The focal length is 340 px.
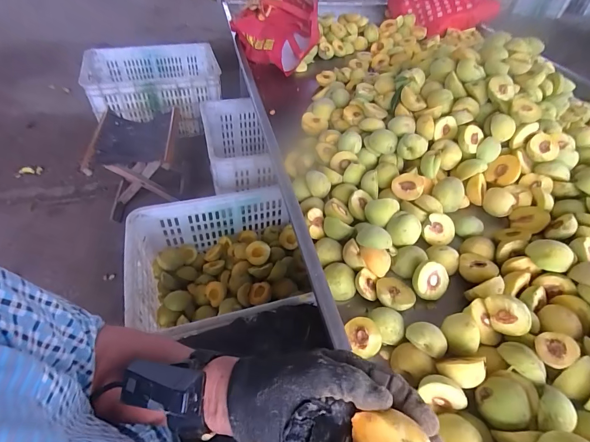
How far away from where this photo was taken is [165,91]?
1366mm

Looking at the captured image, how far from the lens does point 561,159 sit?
2.326 ft

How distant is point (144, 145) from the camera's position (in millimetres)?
1043

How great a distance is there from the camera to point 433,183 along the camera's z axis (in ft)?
2.282

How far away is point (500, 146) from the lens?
0.727m

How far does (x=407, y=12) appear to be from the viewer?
1460 millimetres

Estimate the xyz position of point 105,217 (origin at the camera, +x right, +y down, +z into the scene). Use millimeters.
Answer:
(-653, -11, 1169)

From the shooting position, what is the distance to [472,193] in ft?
2.352

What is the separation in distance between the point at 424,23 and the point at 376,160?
1.148 meters

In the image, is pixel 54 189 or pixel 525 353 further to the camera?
pixel 54 189

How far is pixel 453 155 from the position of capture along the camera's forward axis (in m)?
0.713

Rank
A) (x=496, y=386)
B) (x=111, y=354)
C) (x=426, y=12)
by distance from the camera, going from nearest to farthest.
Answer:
(x=111, y=354), (x=496, y=386), (x=426, y=12)

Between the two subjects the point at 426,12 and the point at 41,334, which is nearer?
the point at 41,334

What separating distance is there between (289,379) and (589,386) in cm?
39.7

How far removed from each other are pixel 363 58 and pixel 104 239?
104.7 cm

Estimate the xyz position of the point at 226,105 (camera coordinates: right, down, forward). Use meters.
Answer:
(-0.246, -0.414, 1.213)

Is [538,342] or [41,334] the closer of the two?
[41,334]

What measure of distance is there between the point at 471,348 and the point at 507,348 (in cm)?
4.6

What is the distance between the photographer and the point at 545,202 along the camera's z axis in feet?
2.141

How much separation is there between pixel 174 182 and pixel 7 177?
1.921ft

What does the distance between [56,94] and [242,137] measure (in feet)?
3.499

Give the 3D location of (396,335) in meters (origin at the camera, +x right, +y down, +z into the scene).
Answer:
(0.141, 0.159, 0.473)

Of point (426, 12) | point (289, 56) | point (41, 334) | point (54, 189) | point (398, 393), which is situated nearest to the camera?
point (41, 334)
